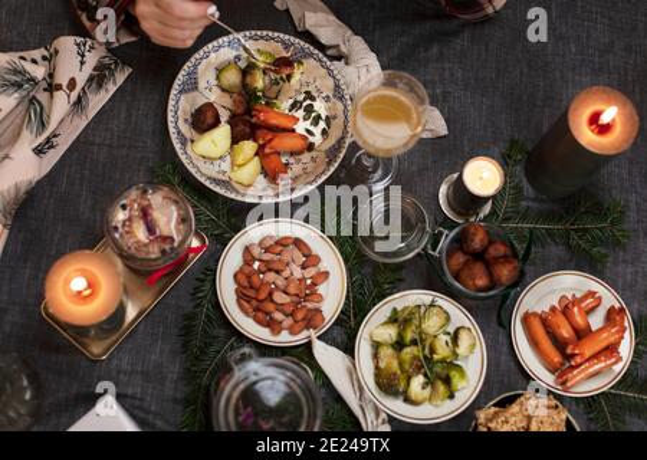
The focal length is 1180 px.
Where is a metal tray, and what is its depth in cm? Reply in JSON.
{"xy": [131, 306], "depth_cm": 166.4}
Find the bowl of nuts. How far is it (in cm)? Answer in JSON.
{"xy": [281, 282], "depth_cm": 166.7}
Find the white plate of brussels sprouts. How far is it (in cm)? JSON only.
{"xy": [420, 357], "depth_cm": 162.3}
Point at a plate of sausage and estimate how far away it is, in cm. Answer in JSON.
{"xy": [572, 334], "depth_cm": 166.1}
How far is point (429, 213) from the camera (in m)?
1.724
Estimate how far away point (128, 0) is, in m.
1.697
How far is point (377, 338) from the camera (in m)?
1.639
